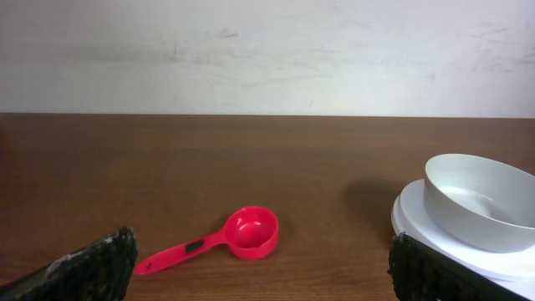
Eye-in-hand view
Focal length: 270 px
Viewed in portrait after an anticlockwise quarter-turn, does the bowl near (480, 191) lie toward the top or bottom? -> top
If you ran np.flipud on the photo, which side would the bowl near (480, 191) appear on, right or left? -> right
